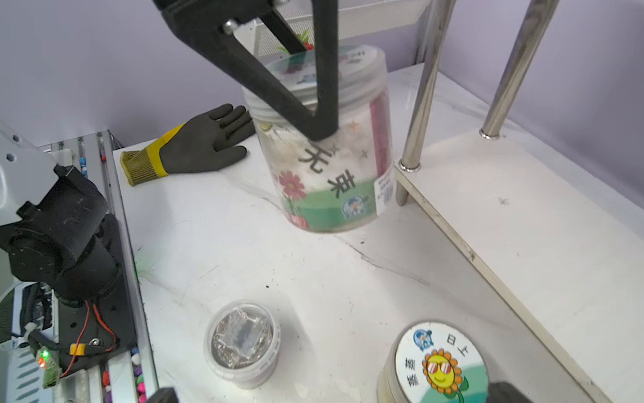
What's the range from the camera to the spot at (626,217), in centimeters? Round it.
49 centimeters
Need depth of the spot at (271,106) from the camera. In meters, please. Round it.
0.15 meters
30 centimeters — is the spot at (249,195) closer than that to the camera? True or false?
false
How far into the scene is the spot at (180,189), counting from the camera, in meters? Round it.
0.51 meters
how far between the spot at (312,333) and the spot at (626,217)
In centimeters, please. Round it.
51 centimeters
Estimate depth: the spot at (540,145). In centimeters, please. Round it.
60 centimeters
